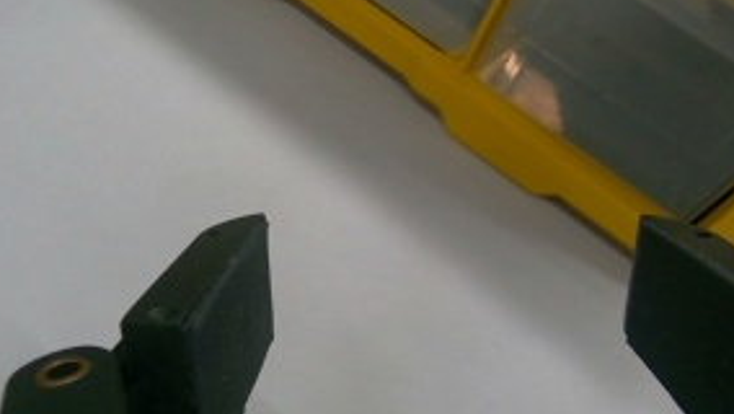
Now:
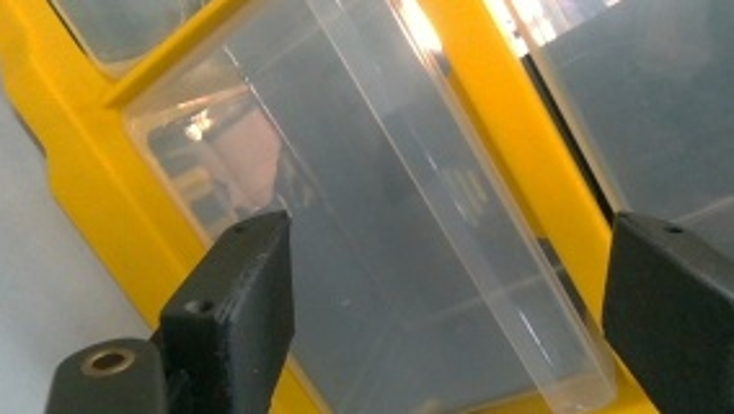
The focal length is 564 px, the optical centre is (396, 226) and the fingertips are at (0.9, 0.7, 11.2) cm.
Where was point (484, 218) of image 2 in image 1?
[711, 10]
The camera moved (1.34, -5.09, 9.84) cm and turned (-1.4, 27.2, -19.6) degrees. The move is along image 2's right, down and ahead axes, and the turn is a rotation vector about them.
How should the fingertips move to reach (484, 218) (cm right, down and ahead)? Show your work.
Same point in image 1: (711, 10)
Lens distortion: small
With the camera's turn undone = (711, 10) rotated by (1.4, -27.2, 19.6) degrees = (467, 87)
Shift in y = 87 − 218 = -131 px
Pixels from centre = 87 − 226 = -139 px
Depth = (focal length × move down − pixels from centre × move ahead) ÷ shift = (564 × (-5.09) − (-139) × 9.84) ÷ (-131) = (-2870.76 − (-1367.76)) ÷ (-131) = -1503 ÷ (-131) = 11.5 cm
Right of the camera = (x − centre x) × depth ÷ focal length = (484 − 396) × 11.5 ÷ 564 = 1.8 cm
Down from the camera = (y − centre y) × depth ÷ focal length = (218 − 226) × 11.5 ÷ 564 = -0.2 cm
From the fingertips = (right, down, depth) − fingertips = (1.8, -0.2, 11.5) − (0.9, 0.7, 11.2) = (0.9, -0.9, 0.3) cm
Between the fingers? yes
